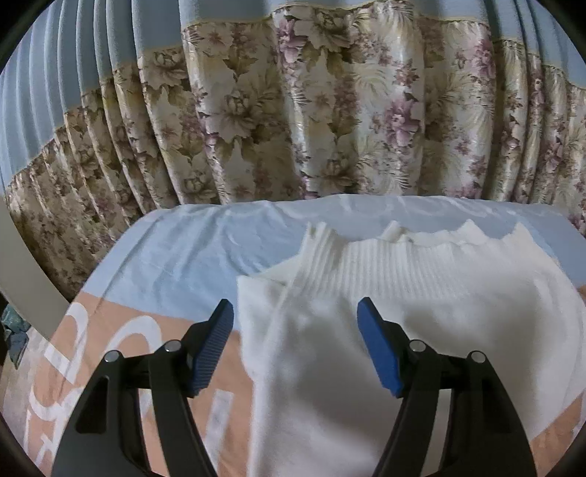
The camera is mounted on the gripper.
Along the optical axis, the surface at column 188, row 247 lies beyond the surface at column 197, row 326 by 9 inches.
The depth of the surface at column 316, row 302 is 7 inches.
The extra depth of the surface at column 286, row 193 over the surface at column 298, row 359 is 21 inches.
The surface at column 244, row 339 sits 6 inches from the camera.
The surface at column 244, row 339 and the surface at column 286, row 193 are 22 inches apart.
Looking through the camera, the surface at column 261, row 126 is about 21 inches away.
